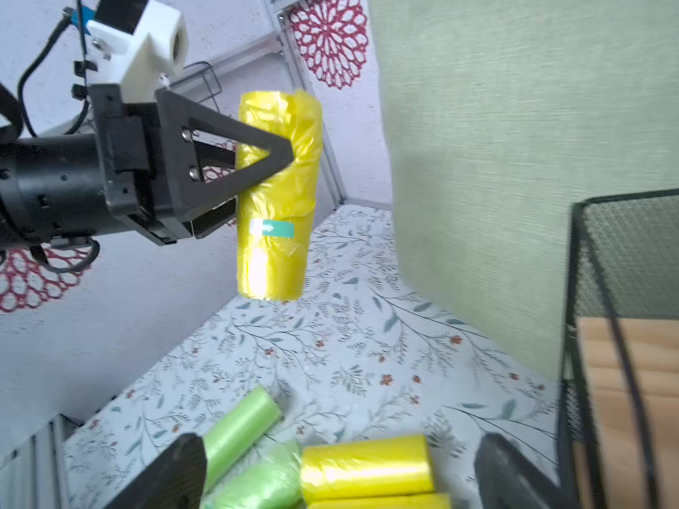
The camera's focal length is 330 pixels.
- Sweeping the yellow roll at (371, 467) away from the green roll at (243, 424) means moving it which way in the image, right or left?
A: left B: right
- B: right
- Which way does the yellow roll at (371, 467) slide in the picture if it's pulled away from the green roll at (243, 424), right or left?
A: left B: right
- B: right
